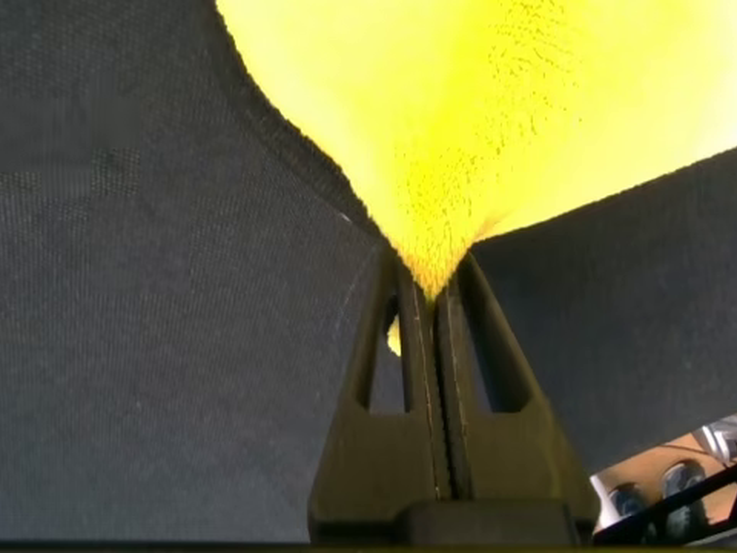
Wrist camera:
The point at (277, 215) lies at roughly 20.0 cm from the camera.
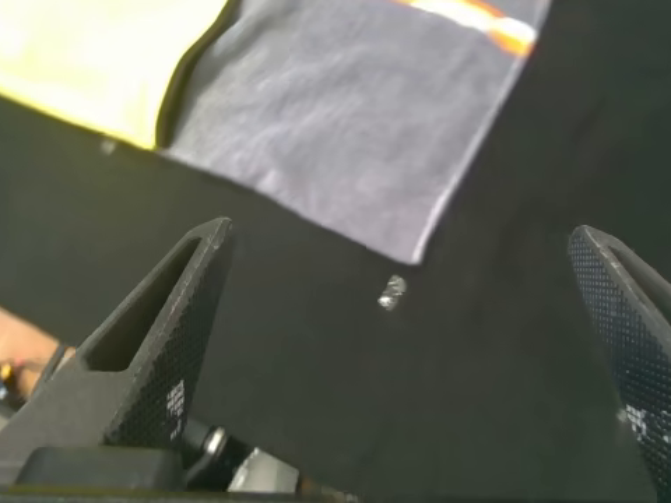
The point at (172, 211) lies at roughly 44.9 cm from the camera.
